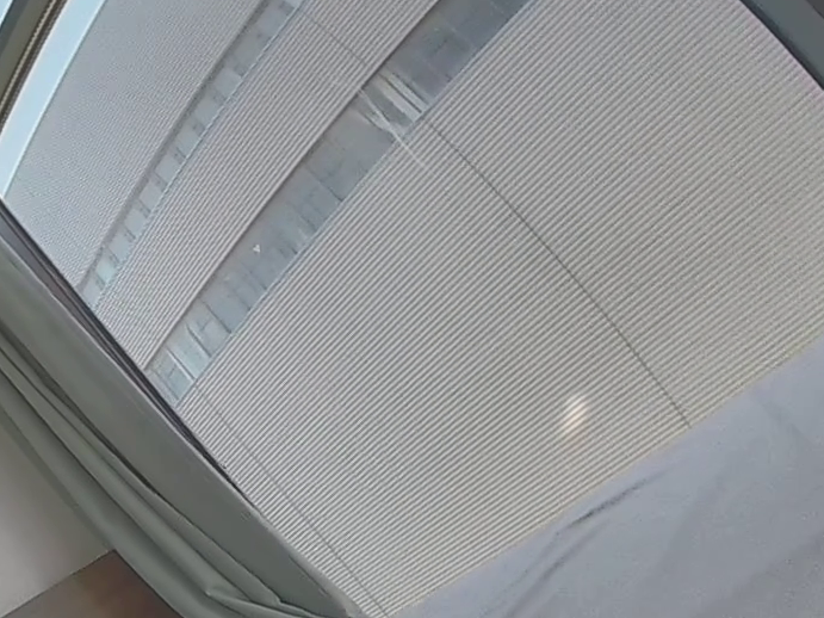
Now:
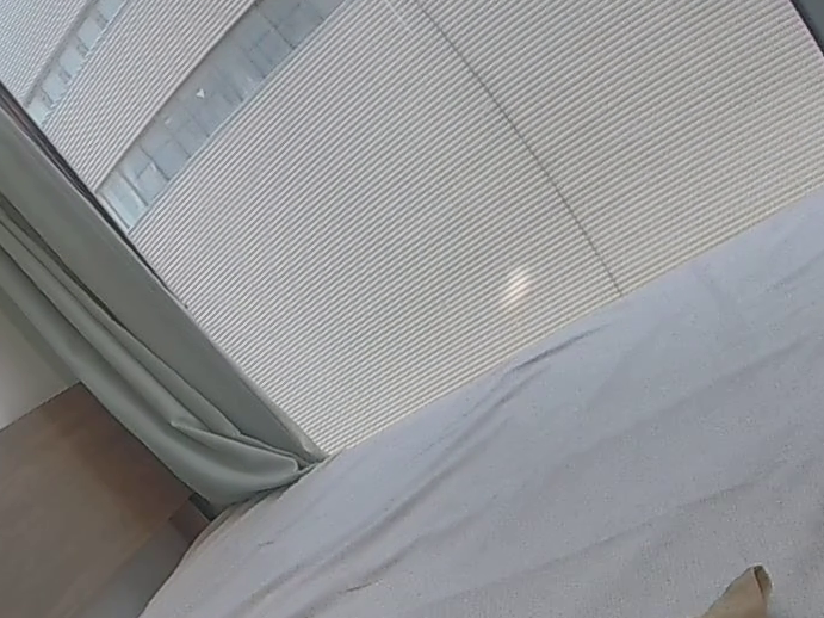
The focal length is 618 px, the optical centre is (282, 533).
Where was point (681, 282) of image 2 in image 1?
[746, 413]
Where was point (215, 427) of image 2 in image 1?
[255, 597]
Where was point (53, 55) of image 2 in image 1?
[86, 220]
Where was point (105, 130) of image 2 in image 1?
[138, 293]
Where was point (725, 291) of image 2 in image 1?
[799, 422]
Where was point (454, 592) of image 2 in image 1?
out of view
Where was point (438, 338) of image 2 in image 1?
[486, 492]
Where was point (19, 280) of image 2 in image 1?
[55, 446]
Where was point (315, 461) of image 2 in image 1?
out of view
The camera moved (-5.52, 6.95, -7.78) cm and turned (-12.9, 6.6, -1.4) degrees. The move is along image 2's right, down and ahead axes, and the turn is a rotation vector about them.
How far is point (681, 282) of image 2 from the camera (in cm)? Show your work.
Match in image 1: (746, 413)
Lens distortion: too large to triangulate
Depth by eye ≈ 76.1 cm
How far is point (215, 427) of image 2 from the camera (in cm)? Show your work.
Match in image 1: (255, 597)
Lens distortion: small
Corrected for the turn = (255, 597) rotated by (12.9, -6.6, 1.4) degrees = (183, 455)
Parallax in x = 183 - 215 = -32 px
Pixels from centre = 183 - 282 = -99 px
Depth = (focal length · move right - pixels from centre · move ahead) / parallax = (618 · (-5.52) - (-99) · (-7.78)) / (-32) = (-3411.36 - 770.22) / (-32) = -4181.58 / (-32) = 130.7 cm
